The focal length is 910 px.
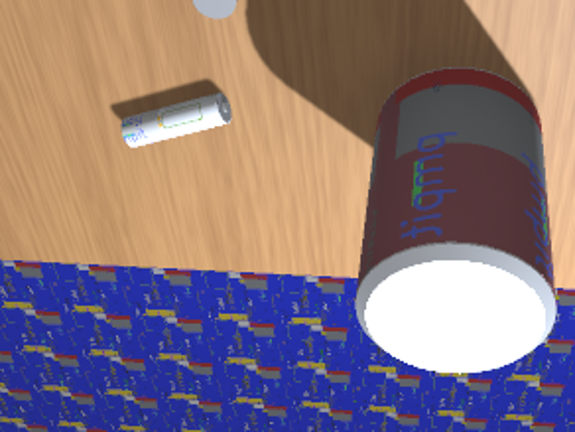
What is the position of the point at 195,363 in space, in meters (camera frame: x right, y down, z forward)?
(-0.213, 0.346, 2.182)

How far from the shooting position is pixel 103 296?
2045mm

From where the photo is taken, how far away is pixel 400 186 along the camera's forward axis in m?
0.342

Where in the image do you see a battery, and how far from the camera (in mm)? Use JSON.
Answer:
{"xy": [176, 119], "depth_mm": 413}

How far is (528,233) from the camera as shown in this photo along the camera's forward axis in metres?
0.323

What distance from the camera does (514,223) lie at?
32.2cm

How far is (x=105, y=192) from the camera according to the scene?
473 mm

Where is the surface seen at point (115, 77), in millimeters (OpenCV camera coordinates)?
(-77, -62, 418)

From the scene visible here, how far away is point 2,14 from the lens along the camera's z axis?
0.403m

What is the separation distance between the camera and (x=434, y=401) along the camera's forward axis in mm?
2158

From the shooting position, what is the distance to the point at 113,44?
405 mm

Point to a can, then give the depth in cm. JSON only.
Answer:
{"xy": [457, 225], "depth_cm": 31.6}
